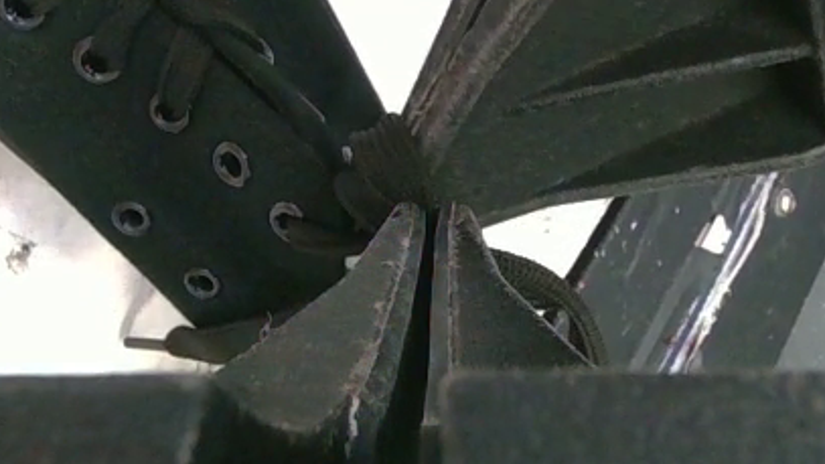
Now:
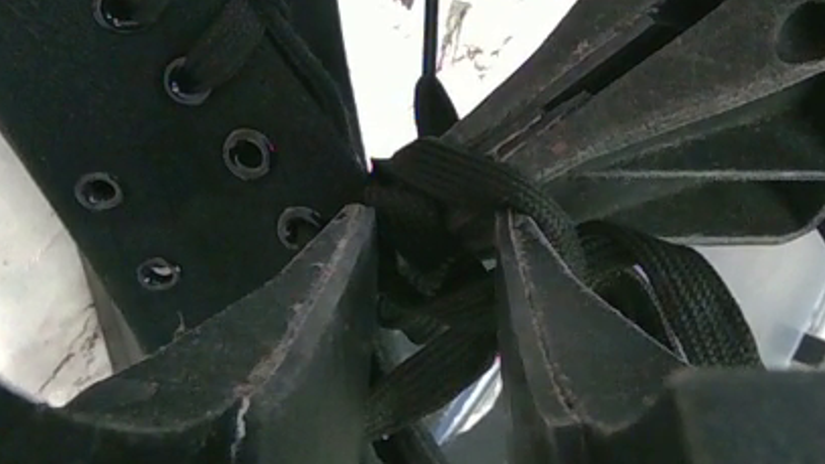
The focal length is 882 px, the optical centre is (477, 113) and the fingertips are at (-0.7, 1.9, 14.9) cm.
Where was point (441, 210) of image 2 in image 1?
[387, 189]
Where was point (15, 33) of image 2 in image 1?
[24, 101]
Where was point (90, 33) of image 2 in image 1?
[79, 88]
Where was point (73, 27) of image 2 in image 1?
[65, 86]
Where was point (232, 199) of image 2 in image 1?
[233, 207]
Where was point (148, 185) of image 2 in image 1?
[167, 207]
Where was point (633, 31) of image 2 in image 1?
out of view
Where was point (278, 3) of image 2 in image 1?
[233, 27]
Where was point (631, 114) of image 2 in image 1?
[498, 16]
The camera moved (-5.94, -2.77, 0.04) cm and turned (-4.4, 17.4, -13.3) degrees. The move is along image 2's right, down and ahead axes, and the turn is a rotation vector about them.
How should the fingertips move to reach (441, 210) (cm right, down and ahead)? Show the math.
In image 1: (387, 189)
Lens distortion: small
Corrected for the turn = (387, 189) rotated by (4.4, -17.4, 13.3) degrees = (93, 67)
Parallax in x = 93 - 441 = -348 px
Pixels from centre = 93 - 477 = -384 px
Depth = (focal length * move right - pixels from centre * move ahead) / parallax = (882 * (-5.94) - (-384) * 0.04) / (-348) = (-5239.08 - (-15.36)) / (-348) = -5223.72 / (-348) = 15.0 cm
Right of the camera = (x - centre x) * depth / focal length = (441 - 477) * 15.0 / 882 = -0.6 cm
Down from the camera = (y - centre y) * depth / focal length = (210 - 113) * 15.0 / 882 = 1.6 cm
Offset = (right, down, depth) - fingertips = (-0.6, 1.6, 15.0) - (-0.7, 1.9, 14.9) = (0.1, -0.3, 0.1) cm
Would the fingertips close on that exact spot? yes
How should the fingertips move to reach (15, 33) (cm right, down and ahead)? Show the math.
In image 1: (24, 101)
Lens distortion: small
Corrected for the turn = (24, 101) rotated by (4.4, -17.4, 13.3) degrees = (-367, -146)
Parallax in x = -367 - 15 = -382 px
Pixels from centre = -367 - 477 = -844 px
Depth = (focal length * move right - pixels from centre * move ahead) / parallax = (882 * (-5.94) - (-844) * 0.04) / (-382) = (-5239.08 - (-33.76)) / (-382) = -5205.32 / (-382) = 13.6 cm
Right of the camera = (x - centre x) * depth / focal length = (15 - 477) * 13.6 / 882 = -7.1 cm
Down from the camera = (y - centre y) * depth / focal length = (33 - 113) * 13.6 / 882 = -1.2 cm
Offset = (right, down, depth) - fingertips = (-7.1, -1.2, 13.6) - (-0.7, 1.9, 14.9) = (-6.4, -3.1, -1.3) cm
Would the fingertips close on that exact spot? no
